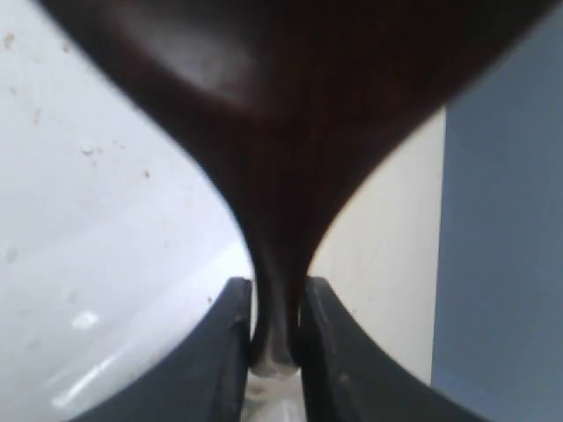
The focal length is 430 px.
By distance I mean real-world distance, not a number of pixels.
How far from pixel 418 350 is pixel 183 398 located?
0.50 meters

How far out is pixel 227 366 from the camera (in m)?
0.08

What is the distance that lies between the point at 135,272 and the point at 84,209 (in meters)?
0.04

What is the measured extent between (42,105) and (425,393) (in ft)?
0.44

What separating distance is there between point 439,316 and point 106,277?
1.875ft

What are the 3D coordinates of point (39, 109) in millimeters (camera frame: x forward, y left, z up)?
(139, 77, 26)

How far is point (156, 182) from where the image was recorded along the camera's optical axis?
17.7 cm

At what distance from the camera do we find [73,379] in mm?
164

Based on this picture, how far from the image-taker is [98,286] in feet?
0.54

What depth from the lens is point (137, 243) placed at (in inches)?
6.92

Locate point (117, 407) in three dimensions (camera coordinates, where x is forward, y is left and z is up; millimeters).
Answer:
(61, 23, -30)

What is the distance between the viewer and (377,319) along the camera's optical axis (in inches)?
15.56

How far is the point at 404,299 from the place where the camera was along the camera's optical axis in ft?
1.44

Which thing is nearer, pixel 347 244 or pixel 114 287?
pixel 114 287

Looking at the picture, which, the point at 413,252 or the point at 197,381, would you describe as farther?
the point at 413,252

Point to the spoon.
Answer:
[282, 132]

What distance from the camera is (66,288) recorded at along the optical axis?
0.512 ft

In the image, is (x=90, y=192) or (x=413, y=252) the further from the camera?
(x=413, y=252)
